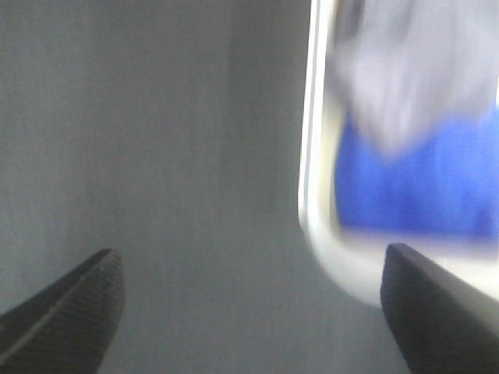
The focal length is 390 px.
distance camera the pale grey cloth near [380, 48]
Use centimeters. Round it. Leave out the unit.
38
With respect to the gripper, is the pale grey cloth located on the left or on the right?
right
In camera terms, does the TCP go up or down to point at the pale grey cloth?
up
